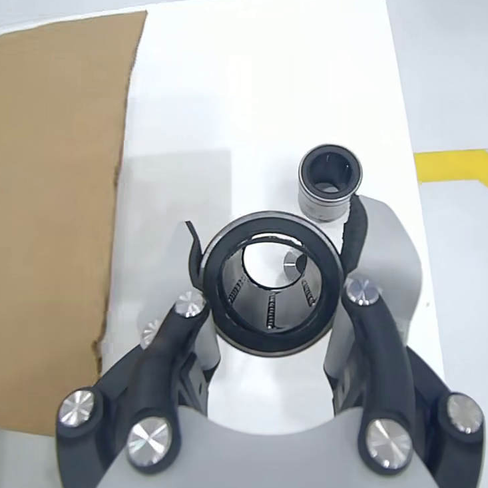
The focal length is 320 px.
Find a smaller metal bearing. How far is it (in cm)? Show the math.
Position in the image: (324, 180)
Endpoints: (298, 183), (359, 183)
Span in the image = 359 − 298 = 61 px
True span ≈ 4.9 cm
Distance from the camera = focal length × true span / span in the image = 320 × 4.9 / 61 = 25.7 cm
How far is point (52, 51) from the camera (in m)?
0.181
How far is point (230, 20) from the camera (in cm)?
37.9
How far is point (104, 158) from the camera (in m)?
0.154
